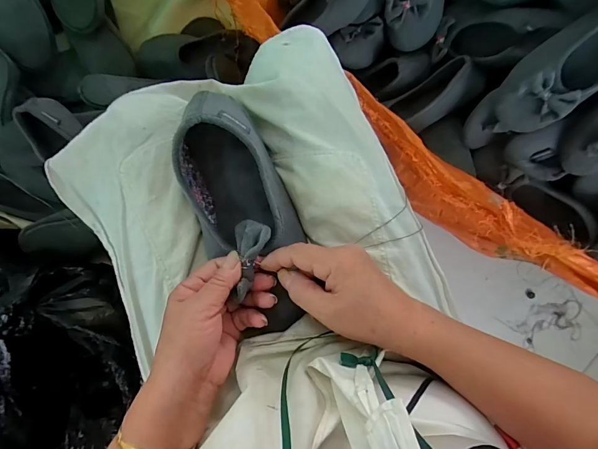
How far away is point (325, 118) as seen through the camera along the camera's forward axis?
0.34 metres

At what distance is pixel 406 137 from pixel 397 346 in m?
0.34

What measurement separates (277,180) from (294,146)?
38mm

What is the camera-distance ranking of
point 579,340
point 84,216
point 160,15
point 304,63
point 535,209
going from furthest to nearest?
point 579,340 > point 160,15 > point 535,209 > point 84,216 > point 304,63

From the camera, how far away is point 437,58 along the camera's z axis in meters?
0.59

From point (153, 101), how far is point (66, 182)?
0.13 m

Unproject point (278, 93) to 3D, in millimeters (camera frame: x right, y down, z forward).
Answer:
(-20, -127, 339)

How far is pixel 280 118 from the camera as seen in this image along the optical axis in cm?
34.2

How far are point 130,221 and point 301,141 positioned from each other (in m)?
0.19

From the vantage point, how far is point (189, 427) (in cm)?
27.6

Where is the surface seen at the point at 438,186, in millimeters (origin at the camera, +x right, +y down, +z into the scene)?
(206, -56, 515)

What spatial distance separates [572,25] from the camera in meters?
0.46

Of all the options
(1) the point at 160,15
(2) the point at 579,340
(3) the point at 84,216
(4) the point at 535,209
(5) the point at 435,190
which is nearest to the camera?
(3) the point at 84,216

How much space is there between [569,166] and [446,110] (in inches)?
8.06

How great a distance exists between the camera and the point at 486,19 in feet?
1.81

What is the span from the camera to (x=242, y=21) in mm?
527

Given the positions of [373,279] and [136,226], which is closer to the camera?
[373,279]

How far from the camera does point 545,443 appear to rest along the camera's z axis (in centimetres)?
26.7

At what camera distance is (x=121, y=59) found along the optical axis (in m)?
0.71

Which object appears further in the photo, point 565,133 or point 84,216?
point 565,133

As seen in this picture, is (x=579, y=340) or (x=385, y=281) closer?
(x=385, y=281)

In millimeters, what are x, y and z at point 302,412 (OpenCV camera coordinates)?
(2, 126, 234)

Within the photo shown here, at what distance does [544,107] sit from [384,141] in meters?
0.22
